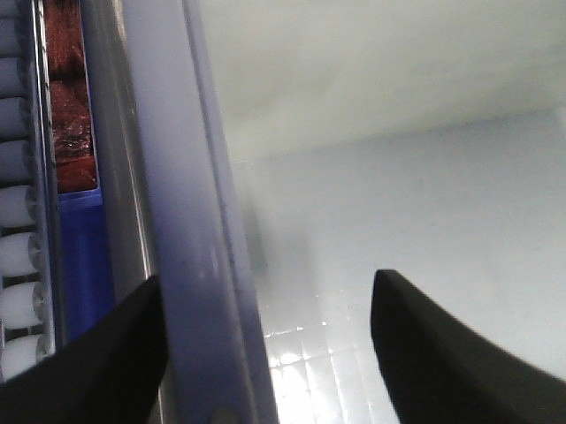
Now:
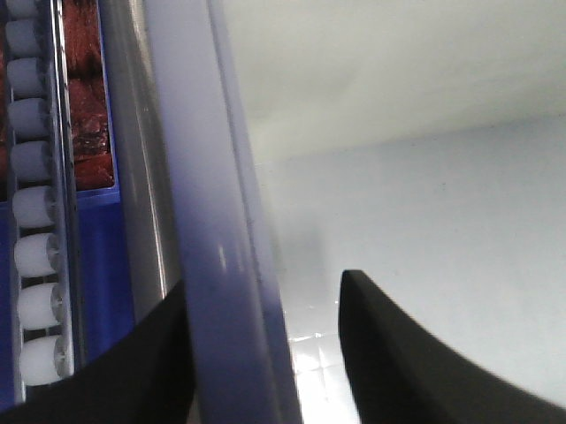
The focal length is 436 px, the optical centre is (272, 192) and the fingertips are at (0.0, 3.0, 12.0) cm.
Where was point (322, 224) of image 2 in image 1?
[304, 222]
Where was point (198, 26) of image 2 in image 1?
[173, 24]
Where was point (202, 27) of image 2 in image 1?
[176, 25]
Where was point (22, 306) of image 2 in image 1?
[4, 306]
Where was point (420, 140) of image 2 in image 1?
[398, 137]
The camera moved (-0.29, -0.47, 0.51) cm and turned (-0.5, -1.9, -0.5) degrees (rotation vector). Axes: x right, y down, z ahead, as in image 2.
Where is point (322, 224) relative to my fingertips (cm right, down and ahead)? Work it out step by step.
In image 1: (304, 222)
Lens distortion: small
Corrected for the turn = (304, 222) rotated by (0.5, 1.9, 0.5) degrees = (318, 219)
Parallax in y = 219 − 224 = -5 px, too small to triangulate
Depth by eye ≈ 30.1 cm
Right of the camera = (x − centre x) × depth ÷ focal length = (322 − 272) × 30.1 ÷ 436 = 3.5 cm
Down from the camera = (y − centre y) × depth ÷ focal length = (224 − 192) × 30.1 ÷ 436 = 2.2 cm
Offset = (right, down, depth) − fingertips = (3.5, 2.2, 30.1) − (0.0, 3.0, 12.0) = (3.5, -0.8, 18.1) cm
Would closing now pinch that exact spot? no
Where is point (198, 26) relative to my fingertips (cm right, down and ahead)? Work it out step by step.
In image 1: (173, 24)
Lens distortion: small
Corrected for the turn = (173, 24) rotated by (0.5, 1.9, 0.5) degrees = (189, 20)
Parallax in x = 189 − 198 = -9 px, too small to triangulate
Depth by eye ≈ 10.2 cm
Right of the camera = (x − centre x) × depth ÷ focal length = (198 − 272) × 10.2 ÷ 436 = -1.7 cm
Down from the camera = (y − centre y) × depth ÷ focal length = (26 − 192) × 10.2 ÷ 436 = -3.9 cm
Offset = (right, down, depth) − fingertips = (-1.7, -3.9, 10.2) − (0.0, 3.0, 12.0) = (-1.7, -6.9, -1.8) cm
Would closing now pinch that exact spot? no
